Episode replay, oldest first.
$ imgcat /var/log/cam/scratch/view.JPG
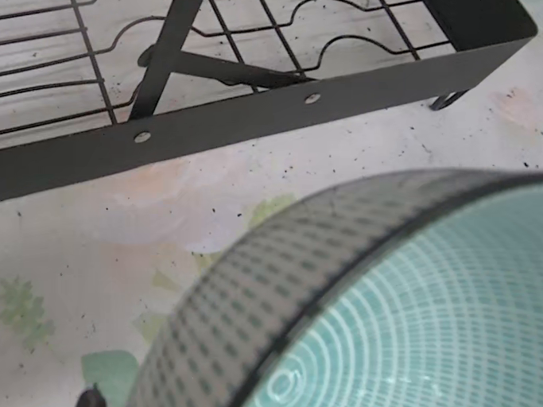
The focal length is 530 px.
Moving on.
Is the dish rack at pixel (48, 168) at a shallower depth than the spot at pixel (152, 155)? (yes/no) yes
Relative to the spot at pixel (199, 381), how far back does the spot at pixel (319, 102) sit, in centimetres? around 23.5 centimeters
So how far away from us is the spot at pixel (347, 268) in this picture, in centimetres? around 6.8 centimeters
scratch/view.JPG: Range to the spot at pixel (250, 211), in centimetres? around 31.9 centimeters
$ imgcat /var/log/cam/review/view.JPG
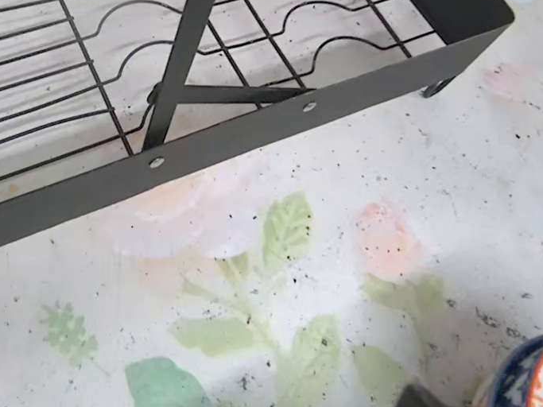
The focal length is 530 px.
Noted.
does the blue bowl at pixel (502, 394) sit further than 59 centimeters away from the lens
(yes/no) no
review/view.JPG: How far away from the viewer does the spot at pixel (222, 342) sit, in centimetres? around 30.7 centimeters
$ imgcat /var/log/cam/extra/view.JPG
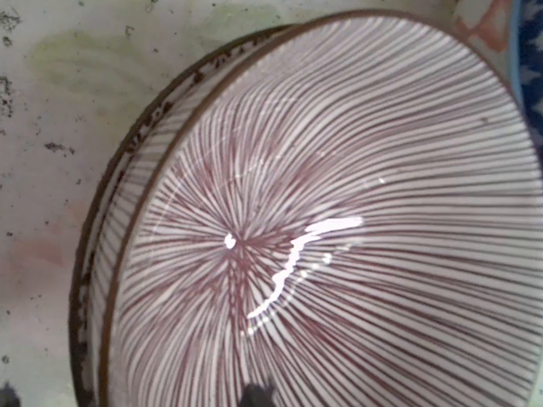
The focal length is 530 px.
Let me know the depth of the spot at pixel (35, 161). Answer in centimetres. around 15.3 centimeters
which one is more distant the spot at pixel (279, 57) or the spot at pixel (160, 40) the spot at pixel (160, 40)
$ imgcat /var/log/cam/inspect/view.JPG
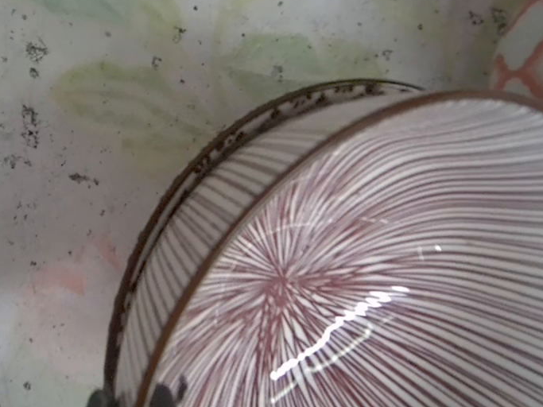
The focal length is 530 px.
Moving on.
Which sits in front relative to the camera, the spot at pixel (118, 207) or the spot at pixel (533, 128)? the spot at pixel (533, 128)
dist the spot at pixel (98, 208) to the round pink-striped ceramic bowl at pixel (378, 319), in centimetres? around 8.5 centimeters
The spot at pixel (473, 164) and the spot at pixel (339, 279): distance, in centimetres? around 4.4 centimeters
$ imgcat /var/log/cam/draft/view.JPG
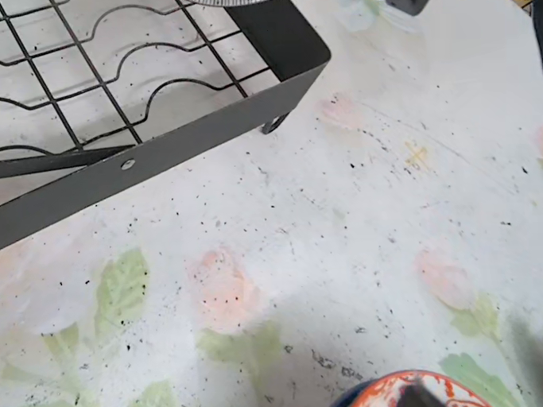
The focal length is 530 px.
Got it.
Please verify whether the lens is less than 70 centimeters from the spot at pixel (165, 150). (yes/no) yes
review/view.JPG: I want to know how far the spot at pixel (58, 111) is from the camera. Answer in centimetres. around 31.6 centimeters
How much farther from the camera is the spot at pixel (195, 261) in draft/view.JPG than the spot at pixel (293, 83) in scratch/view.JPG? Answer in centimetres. 6.2 centimeters
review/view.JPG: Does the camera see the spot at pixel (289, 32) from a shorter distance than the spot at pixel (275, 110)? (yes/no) no
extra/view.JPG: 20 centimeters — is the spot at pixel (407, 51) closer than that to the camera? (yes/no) yes
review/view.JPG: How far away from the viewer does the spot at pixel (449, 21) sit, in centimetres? around 41.1 centimeters
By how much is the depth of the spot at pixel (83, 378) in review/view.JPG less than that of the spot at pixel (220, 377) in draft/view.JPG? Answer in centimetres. 4.2 centimeters
